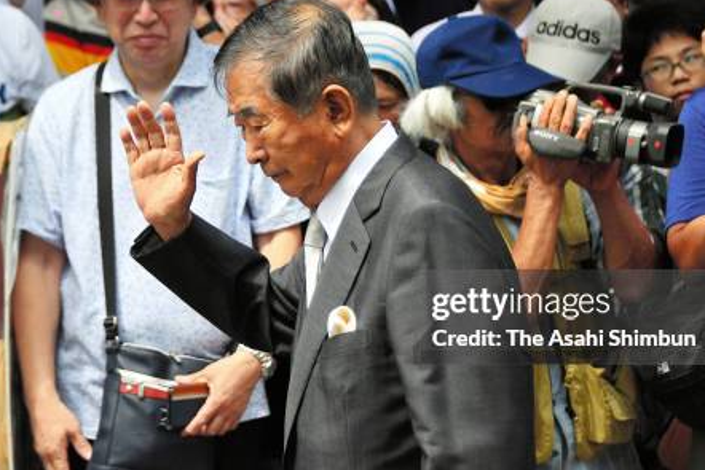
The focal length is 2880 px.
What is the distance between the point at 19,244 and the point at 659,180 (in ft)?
6.05

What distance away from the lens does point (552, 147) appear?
7.00 meters

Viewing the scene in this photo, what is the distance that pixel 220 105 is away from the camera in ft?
26.7

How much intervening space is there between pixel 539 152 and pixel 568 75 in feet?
5.13

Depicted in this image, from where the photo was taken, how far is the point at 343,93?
5640mm

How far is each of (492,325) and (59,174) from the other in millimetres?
2796

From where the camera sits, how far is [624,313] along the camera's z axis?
7.53 meters

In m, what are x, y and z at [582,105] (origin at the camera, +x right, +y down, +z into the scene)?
(0.57, -0.32, 7.08)

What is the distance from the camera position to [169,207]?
6.04m

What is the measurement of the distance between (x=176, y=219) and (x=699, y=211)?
178 centimetres

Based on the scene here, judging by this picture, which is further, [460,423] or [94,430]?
[94,430]

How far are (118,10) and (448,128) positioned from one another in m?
1.15

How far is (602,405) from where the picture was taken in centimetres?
742

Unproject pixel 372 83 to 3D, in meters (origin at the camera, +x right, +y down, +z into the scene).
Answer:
(0.04, -0.31, 5.81)

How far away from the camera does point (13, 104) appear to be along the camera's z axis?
9323 millimetres

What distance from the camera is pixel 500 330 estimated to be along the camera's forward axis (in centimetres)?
554

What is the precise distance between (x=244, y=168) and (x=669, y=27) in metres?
1.43

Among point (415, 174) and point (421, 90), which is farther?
point (421, 90)

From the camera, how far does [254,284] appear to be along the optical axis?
6288mm

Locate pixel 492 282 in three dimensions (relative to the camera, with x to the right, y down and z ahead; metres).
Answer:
(0.26, 0.09, 5.46)

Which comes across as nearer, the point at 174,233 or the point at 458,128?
the point at 174,233
